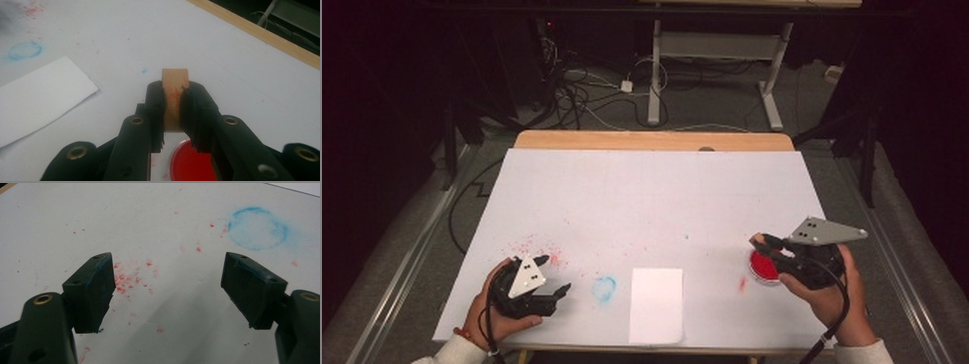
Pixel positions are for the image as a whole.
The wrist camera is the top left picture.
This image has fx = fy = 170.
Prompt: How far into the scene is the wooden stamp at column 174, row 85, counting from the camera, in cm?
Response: 10.6 cm

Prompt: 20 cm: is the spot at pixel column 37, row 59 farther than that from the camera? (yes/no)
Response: yes

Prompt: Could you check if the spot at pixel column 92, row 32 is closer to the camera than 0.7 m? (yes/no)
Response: yes

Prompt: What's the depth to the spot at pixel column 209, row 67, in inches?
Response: 12.2 in

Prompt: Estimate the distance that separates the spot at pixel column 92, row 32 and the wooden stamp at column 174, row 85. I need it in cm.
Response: 29.0 cm

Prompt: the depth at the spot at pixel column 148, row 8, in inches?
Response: 15.9 in

